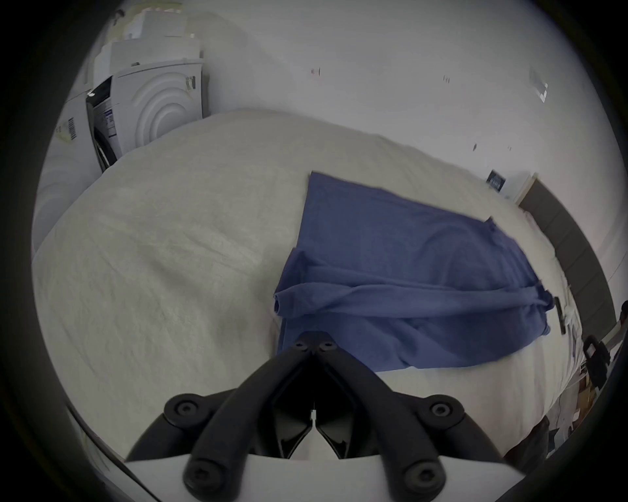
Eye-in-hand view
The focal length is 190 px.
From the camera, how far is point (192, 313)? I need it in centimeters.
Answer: 14.0 cm
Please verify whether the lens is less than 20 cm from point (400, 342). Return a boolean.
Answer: true
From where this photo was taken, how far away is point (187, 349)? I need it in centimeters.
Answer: 11.9 cm
